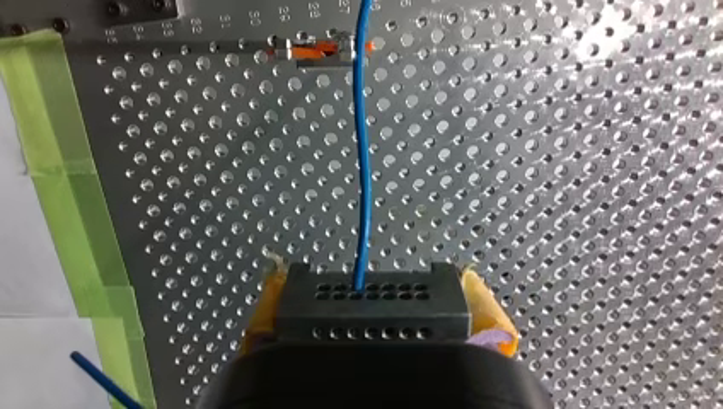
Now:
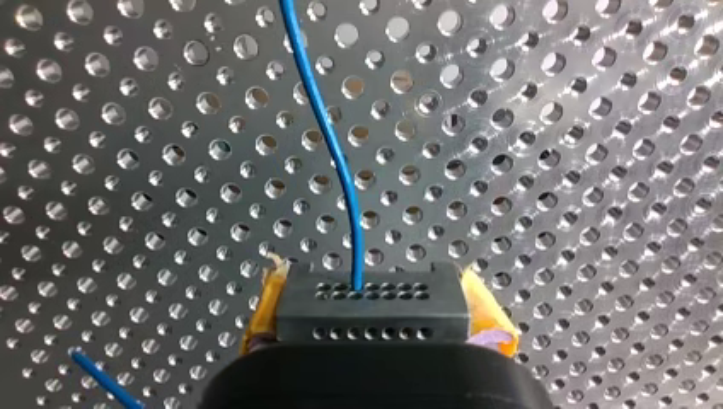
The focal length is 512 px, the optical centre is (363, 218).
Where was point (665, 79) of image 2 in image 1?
[567, 309]
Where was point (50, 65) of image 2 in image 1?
[251, 296]
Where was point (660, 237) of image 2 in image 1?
[576, 388]
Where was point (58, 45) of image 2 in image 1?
[258, 288]
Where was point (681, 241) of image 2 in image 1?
[589, 390]
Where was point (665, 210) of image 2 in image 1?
[577, 374]
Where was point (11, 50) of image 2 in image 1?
[233, 290]
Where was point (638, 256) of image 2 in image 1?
[565, 398]
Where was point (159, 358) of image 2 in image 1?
out of view
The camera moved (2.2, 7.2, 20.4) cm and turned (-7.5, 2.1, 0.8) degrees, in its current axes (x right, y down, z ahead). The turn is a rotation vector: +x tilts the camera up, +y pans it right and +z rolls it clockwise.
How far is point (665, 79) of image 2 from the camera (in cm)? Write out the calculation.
In image 1: (567, 309)
Lens distortion: small
Corrected for the turn = (567, 309) rotated by (7.5, -2.1, -0.8) degrees = (544, 238)
Parallax in y = 238 - 79 = 159 px
Pixels from centre = 238 - 218 = 20 px
Depth = (focal length · move down - pixels from centre · move ahead) / parallax = (512 · 7.2 - 20 · 20.4) / 159 = (3686.4 - 408) / 159 = 3278.4 / 159 = 20.6 cm
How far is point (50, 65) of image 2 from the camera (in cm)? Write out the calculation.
In image 1: (251, 296)
Lens distortion: small
Corrected for the turn = (251, 296) rotated by (7.5, -2.1, -0.8) degrees = (233, 230)
Parallax in x = 233 - 50 = 183 px
Pixels from centre = 233 - 363 = -130 px
Depth = (focal length · move right - pixels from centre · move ahead) / parallax = (512 · 2.2 - (-130) · 20.4) / 183 = (1126.4 - (-2652)) / 183 = 3778.4 / 183 = 20.6 cm
